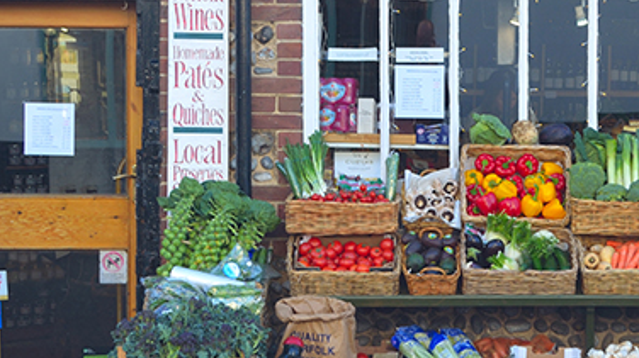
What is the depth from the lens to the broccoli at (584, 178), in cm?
666.4
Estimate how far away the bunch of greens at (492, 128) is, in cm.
687.9
